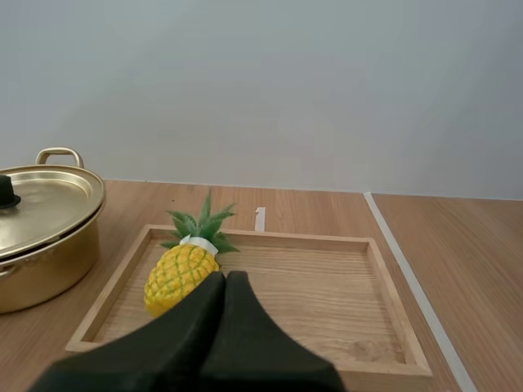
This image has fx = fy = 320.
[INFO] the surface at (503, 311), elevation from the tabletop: 0.000 m.
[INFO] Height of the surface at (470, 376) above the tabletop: 0.000 m.
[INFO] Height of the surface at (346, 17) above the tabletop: 0.240 m.
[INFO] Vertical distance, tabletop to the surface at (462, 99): 0.151 m.
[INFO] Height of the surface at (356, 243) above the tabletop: 0.021 m.
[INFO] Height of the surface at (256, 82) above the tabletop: 0.159 m.
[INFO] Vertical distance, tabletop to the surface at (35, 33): 0.207 m.
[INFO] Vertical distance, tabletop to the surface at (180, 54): 0.190 m.
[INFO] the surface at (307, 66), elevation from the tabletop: 0.182 m.
